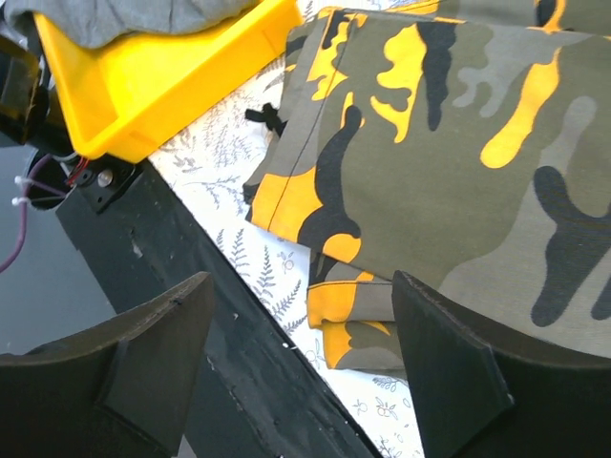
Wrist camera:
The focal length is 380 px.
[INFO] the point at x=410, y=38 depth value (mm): 273
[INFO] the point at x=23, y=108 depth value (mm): 333
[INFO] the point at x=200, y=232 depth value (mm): 349
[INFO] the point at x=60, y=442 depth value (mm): 62
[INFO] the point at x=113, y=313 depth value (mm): 363
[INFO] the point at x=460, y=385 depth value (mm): 85
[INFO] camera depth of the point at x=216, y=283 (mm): 333
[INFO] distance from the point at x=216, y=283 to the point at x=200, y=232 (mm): 52
